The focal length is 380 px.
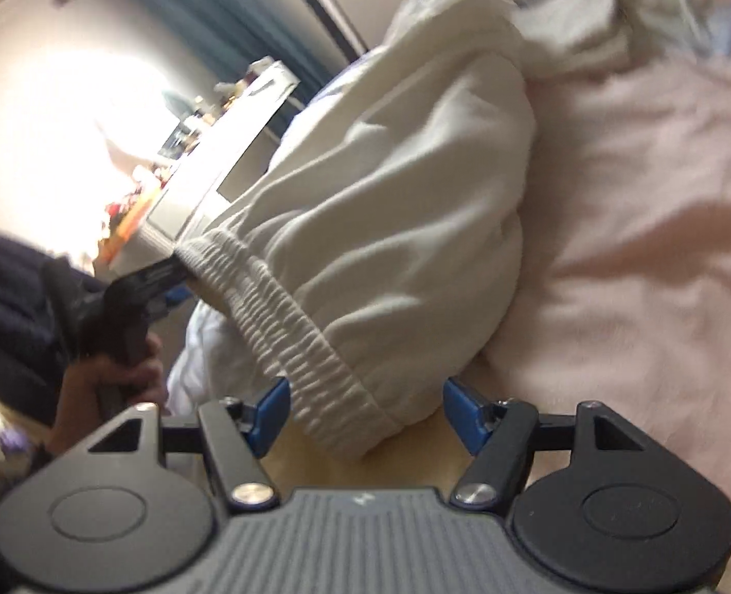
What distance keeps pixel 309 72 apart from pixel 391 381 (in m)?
1.92

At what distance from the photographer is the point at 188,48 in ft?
5.02

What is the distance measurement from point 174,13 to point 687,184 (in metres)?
2.18

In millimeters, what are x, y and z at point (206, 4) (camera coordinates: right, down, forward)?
(-772, -1410, 1324)

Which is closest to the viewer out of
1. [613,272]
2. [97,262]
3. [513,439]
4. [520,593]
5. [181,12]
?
[520,593]

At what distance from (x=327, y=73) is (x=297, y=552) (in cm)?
201.6

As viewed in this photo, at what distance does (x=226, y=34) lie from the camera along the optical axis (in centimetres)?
145.6

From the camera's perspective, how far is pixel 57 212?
1.16 m

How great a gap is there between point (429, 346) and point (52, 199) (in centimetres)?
169.8

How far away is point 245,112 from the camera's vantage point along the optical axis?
1.49 metres

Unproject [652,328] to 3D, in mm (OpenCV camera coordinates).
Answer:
(128, 14, 135)

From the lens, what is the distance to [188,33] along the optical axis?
4.790 feet

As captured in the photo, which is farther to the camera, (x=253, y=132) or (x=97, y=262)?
(x=253, y=132)

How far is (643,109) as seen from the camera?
0.19 metres

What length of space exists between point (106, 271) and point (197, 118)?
106.2cm

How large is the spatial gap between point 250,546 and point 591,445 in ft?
0.22

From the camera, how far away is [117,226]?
112.8cm

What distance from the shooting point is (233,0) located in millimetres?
1400

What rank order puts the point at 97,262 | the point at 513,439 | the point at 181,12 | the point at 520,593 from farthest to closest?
the point at 181,12 → the point at 97,262 → the point at 513,439 → the point at 520,593

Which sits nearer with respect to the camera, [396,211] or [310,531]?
[310,531]

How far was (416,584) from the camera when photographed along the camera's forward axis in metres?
0.04

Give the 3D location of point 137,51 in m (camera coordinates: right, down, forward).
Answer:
(-1.269, -1.360, 1.512)
